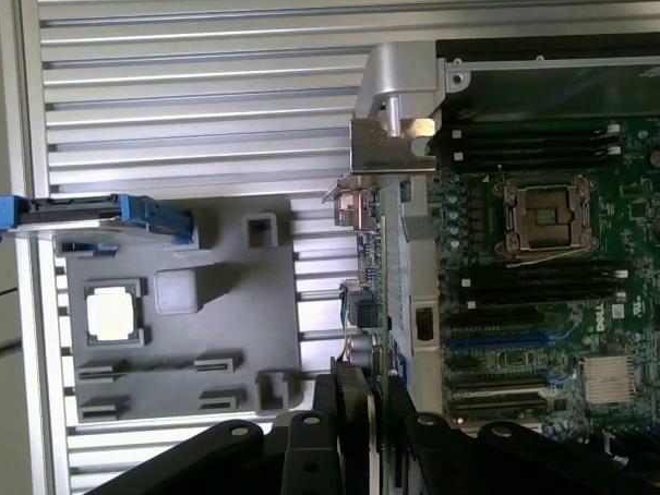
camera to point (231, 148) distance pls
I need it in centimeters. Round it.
42 cm, roughly.
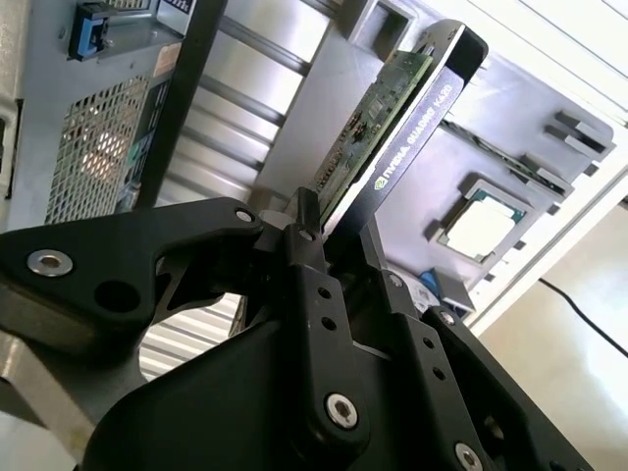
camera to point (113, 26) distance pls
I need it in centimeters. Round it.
17 cm, roughly.
